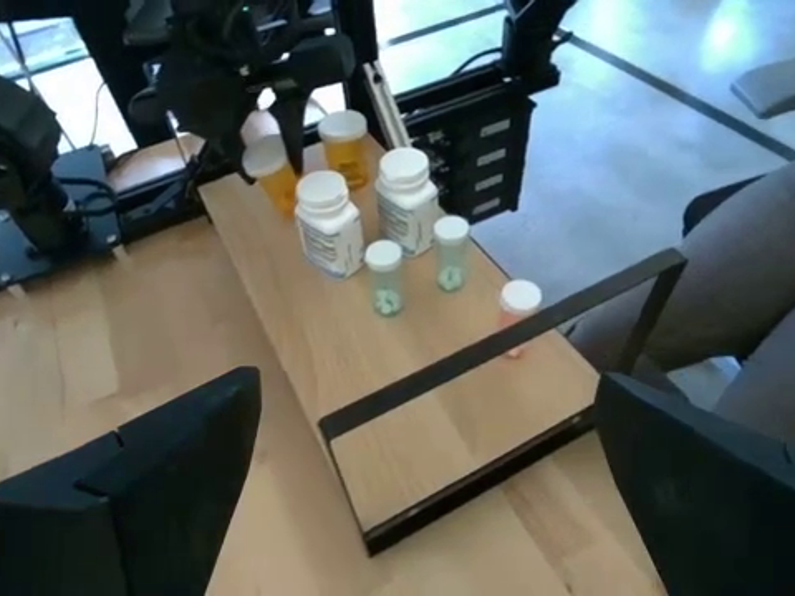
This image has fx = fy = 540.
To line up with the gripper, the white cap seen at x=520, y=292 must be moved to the left in this image.
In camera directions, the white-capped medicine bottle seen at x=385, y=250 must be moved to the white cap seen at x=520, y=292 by 9 cm right, 3 cm down and 4 cm back.
